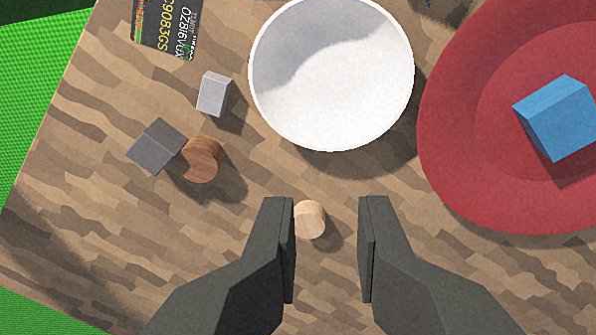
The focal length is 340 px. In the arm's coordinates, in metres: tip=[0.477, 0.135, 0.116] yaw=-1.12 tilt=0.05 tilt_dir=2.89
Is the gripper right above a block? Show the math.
Block: at (213, 93)
Where the gripper would land: (330, 53)
Offset right in the image ~ -0.103 m
Offset up in the image ~ -0.031 m
Image right, in the arm's axes = (cos(yaw), sin(yaw)) = (cos(-1.12), sin(-1.12)) = (0.436, -0.900)
Image up, in the arm's axes = (-sin(yaw), cos(yaw)) = (0.900, 0.436)
Move = offset right * image right + offset up * image up = -0.103 * (0.436, -0.900) + (-0.031) * (0.900, 0.436) = (-0.073, 0.079) m
Target = tip + move = (0.477, 0.135) + (-0.073, 0.079) = (0.404, 0.214) m
Length of the move = sqrt((-0.073)**2 + 0.079**2) = 0.108 m
Lined up (within 0.02 m)? 0.108 >= 0.02, so no
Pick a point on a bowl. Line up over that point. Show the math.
Bowl: at (330, 71)
Where the gripper would land: (330, 53)
Offset right in the image ~ 0.000 m
Offset up in the image ~ -0.016 m
Image right, in the arm's axes = (cos(yaw), sin(yaw)) = (cos(-1.12), sin(-1.12)) = (0.436, -0.900)
Image up, in the arm's axes = (-sin(yaw), cos(yaw)) = (0.900, 0.436)
Move = offset right * image right + offset up * image up = 0.000 * (0.436, -0.900) + (-0.016) * (0.900, 0.436) = (-0.014, -0.007) m
Target = tip + move = (0.477, 0.135) + (-0.014, -0.007) = (0.463, 0.128) m
Length of the move = sqrt((-0.014)**2 + (-0.007)**2) = 0.016 m
Lined up before the move (within 0.02 m)? 0.016 < 0.02, so yes
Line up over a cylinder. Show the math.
Cylinder: at (200, 159)
Where the gripper would land: (330, 53)
Offset right in the image ~ -0.124 m
Offset up in the image ~ -0.095 m
Image right, in the arm's axes = (cos(yaw), sin(yaw)) = (cos(-1.12), sin(-1.12)) = (0.436, -0.900)
Image up, in the arm's axes = (-sin(yaw), cos(yaw)) = (0.900, 0.436)
Move = offset right * image right + offset up * image up = -0.124 * (0.436, -0.900) + (-0.095) * (0.900, 0.436) = (-0.140, 0.070) m
Target = tip + move = (0.477, 0.135) + (-0.140, 0.070) = (0.337, 0.205) m
Length of the move = sqrt((-0.140)**2 + 0.070**2) = 0.157 m
Lined up before the move (within 0.02 m)? 0.157 >= 0.02, so no
